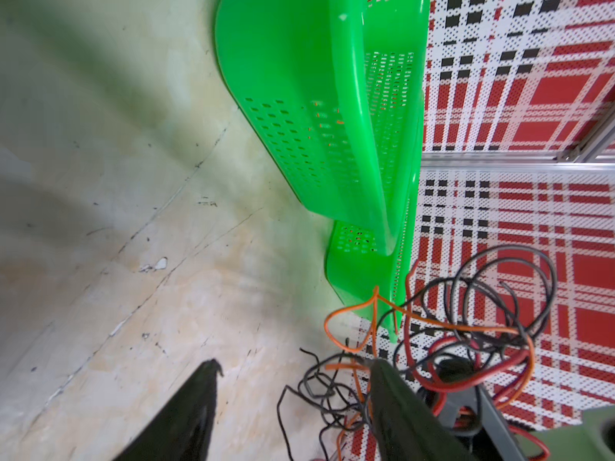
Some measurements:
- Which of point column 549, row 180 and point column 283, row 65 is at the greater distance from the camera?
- point column 549, row 180
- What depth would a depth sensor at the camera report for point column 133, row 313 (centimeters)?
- around 12.5 cm
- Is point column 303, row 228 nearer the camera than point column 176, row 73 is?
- no
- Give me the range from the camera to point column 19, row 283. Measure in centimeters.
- around 8.5 cm
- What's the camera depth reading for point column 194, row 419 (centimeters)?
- around 7.5 cm
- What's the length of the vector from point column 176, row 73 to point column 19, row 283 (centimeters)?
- around 11.2 cm
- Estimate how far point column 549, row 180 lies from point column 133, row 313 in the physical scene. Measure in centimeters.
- around 92.5 cm
